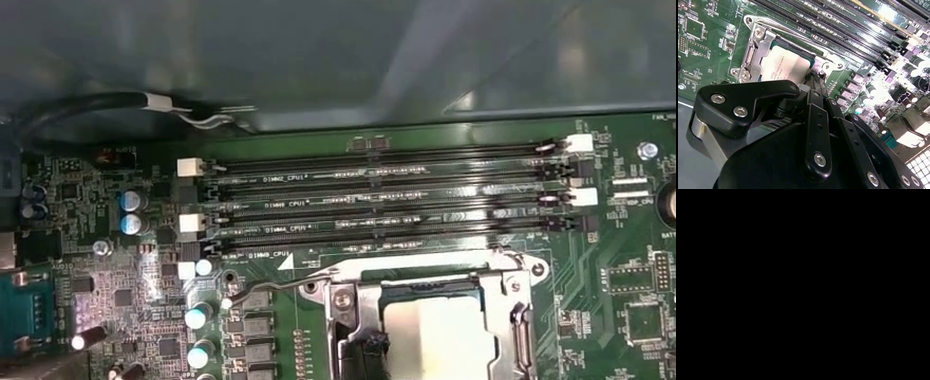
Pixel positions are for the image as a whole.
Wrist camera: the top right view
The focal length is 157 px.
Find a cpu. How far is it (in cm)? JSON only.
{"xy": [784, 65], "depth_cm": 15.1}
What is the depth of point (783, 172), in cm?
6.1
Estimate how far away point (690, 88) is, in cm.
18.1
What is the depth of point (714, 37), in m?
0.149
